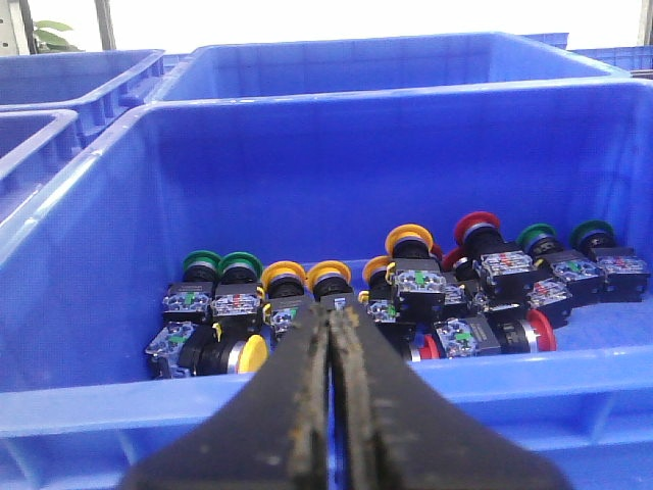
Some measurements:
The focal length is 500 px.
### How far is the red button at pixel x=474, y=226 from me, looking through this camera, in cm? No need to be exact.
41 centimeters.

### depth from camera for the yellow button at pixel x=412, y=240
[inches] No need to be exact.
16 inches.

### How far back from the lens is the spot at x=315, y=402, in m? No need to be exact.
0.08 meters.

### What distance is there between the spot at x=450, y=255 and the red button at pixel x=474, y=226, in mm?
33 millimeters.

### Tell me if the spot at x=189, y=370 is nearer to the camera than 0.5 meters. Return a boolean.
True

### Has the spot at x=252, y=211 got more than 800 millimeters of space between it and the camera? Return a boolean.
False

